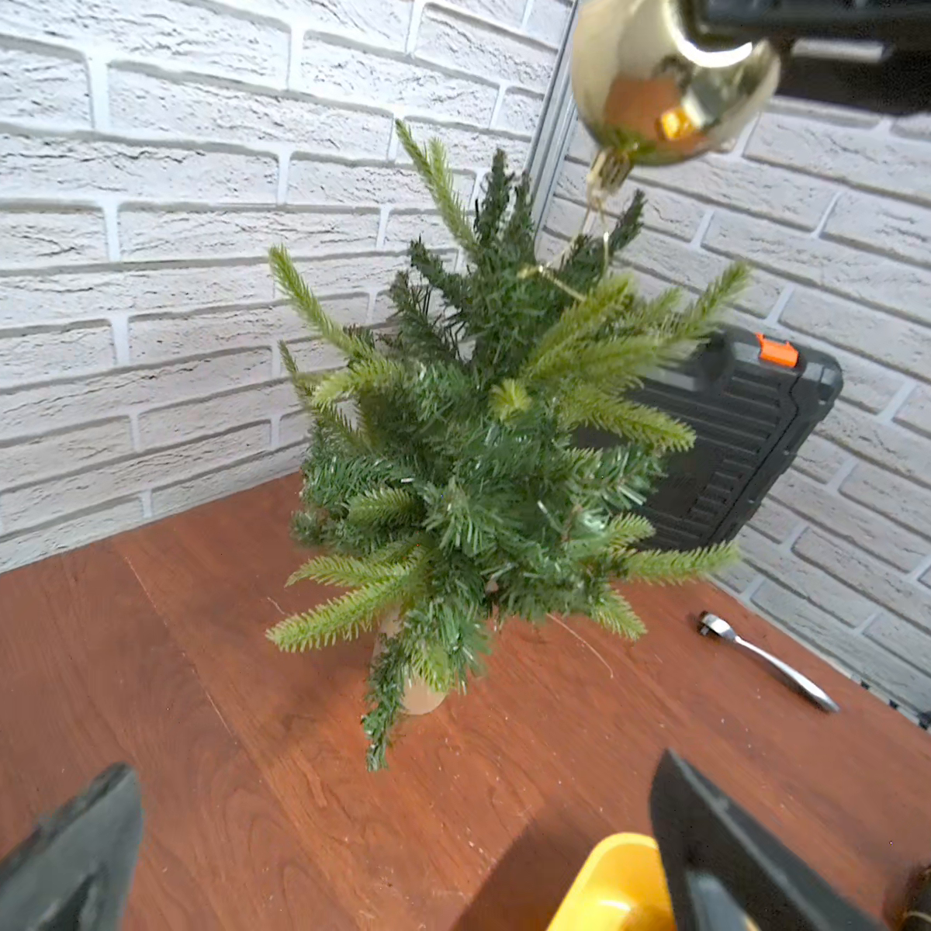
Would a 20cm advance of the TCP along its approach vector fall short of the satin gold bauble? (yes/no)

No

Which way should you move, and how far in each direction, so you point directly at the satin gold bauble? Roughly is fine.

Right 8cm, up 11cm

